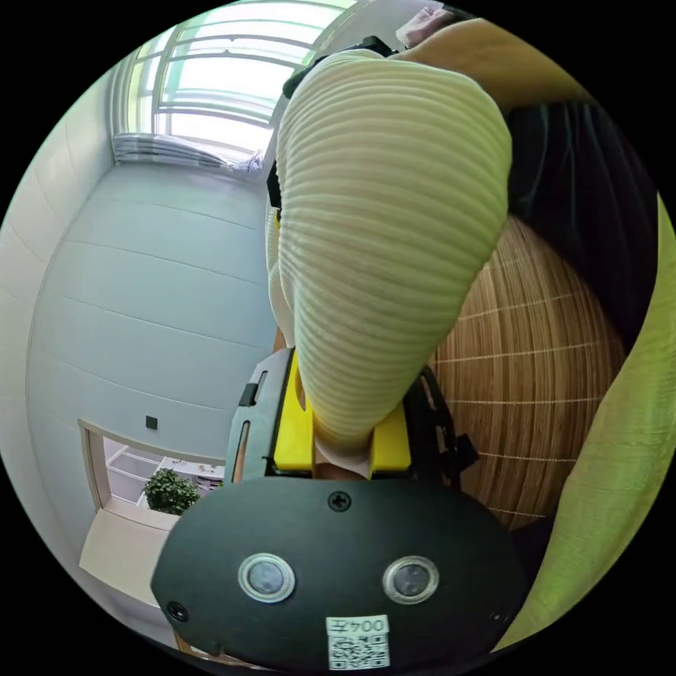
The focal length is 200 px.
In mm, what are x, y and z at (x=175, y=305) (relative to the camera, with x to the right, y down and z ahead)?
(-2026, -427, 2023)

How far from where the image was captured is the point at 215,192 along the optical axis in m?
2.320

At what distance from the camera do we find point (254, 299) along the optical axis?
2.550 meters

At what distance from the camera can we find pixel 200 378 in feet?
6.878

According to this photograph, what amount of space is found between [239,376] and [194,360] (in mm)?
614

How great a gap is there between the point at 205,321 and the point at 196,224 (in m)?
1.462

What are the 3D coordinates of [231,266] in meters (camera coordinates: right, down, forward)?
(-1.447, -0.972, 2.425)

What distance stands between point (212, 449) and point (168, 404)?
78.3 cm

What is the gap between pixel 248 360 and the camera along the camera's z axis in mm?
2415

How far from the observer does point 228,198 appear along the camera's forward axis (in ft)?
7.950

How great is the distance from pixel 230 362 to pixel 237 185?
110.02 inches

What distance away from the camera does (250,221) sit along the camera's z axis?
258.1cm

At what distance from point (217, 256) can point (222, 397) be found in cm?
184.7

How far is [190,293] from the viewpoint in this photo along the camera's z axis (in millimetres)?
2128

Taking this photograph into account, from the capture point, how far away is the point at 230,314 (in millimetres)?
2382

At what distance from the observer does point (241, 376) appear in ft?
7.683

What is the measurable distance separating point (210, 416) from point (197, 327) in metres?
1.115

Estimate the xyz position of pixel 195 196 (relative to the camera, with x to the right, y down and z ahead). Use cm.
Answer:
(-217.6, -218.2, 216.8)
